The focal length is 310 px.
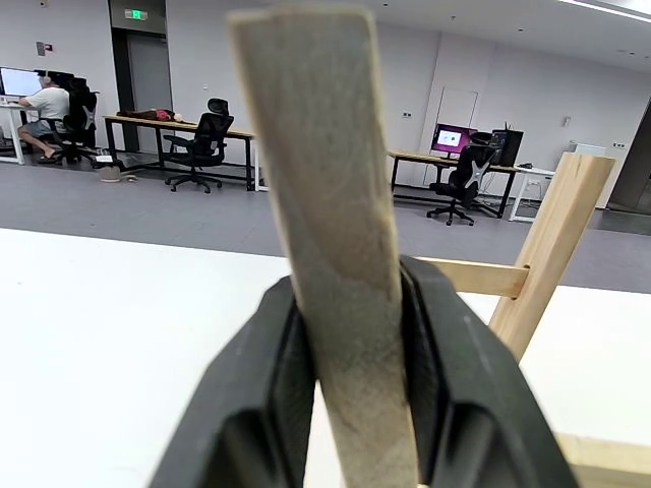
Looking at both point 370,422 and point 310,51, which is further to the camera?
point 370,422

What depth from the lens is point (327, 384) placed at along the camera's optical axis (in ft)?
0.248

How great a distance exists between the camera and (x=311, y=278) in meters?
0.066

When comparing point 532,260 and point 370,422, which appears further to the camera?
point 532,260

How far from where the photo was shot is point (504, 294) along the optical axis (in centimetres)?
21.7

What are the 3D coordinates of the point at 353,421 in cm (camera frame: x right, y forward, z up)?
(0.4, 8.0, -4.2)

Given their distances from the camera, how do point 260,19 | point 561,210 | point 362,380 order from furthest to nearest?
point 561,210 → point 362,380 → point 260,19

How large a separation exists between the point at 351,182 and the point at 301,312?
0.100ft

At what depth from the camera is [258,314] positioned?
0.067 m

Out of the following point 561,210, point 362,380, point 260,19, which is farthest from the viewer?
point 561,210

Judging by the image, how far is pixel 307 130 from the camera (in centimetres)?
5.9

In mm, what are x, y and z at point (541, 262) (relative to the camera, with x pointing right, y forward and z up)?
(132, 203, -2)

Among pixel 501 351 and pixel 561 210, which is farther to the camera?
pixel 561 210

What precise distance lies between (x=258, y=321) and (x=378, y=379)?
0.032 m

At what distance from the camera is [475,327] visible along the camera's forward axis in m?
0.061

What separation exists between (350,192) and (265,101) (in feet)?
0.076

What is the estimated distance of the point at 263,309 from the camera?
0.224 feet

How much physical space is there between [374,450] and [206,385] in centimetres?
5.2

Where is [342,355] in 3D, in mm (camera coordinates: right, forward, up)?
(1, 72, -22)

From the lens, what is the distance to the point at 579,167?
7.42 inches

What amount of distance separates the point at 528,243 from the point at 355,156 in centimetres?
20.8

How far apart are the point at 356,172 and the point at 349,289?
0.96 inches

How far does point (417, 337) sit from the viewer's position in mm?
64
